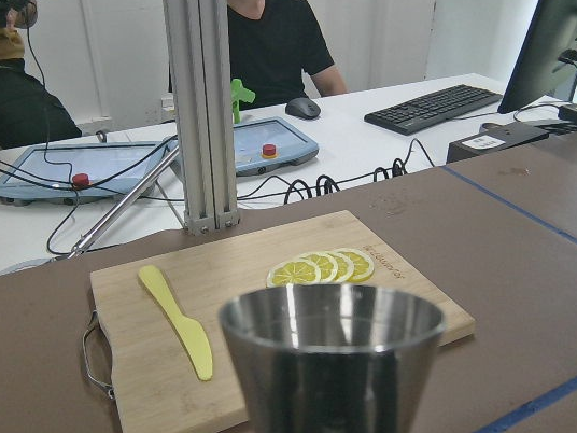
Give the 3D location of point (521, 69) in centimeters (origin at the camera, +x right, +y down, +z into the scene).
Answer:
(41.6, -26.3, 89.6)

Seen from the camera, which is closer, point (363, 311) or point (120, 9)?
point (363, 311)

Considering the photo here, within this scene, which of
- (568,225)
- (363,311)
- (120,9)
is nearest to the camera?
(363,311)

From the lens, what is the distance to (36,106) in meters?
1.265

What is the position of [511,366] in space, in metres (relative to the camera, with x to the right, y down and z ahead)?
(0.202, 0.136, 0.456)

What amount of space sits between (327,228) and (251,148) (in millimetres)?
498

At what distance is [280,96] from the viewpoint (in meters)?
1.546

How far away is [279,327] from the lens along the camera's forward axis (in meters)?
0.131

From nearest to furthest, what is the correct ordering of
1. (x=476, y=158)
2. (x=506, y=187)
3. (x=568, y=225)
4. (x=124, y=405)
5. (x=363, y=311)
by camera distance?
1. (x=363, y=311)
2. (x=124, y=405)
3. (x=568, y=225)
4. (x=506, y=187)
5. (x=476, y=158)

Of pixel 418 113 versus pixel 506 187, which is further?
pixel 418 113

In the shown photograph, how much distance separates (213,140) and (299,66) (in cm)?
104.1

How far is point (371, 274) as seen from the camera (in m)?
0.543

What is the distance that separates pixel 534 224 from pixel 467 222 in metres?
0.087

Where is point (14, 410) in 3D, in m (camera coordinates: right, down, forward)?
(-0.226, 0.160, 0.410)

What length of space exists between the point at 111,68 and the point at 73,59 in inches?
6.54

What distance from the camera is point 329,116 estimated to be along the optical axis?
52.40 inches

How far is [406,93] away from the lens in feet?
4.937

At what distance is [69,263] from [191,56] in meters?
0.280

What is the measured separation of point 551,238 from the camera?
641 mm

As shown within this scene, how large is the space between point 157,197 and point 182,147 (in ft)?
1.287

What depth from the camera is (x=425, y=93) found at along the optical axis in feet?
4.897

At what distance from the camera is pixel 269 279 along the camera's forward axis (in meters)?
0.527

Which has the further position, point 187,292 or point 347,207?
point 347,207
